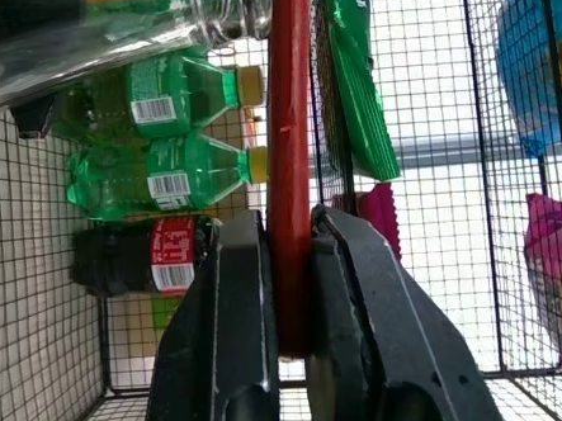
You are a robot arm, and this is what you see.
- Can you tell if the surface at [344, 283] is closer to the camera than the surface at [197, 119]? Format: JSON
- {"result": true}
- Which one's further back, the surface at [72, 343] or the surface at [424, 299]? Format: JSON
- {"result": "surface at [72, 343]"}
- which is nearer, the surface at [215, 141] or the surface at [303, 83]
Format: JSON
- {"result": "surface at [303, 83]"}
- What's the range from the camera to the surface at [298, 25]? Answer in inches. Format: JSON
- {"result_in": 3.4}
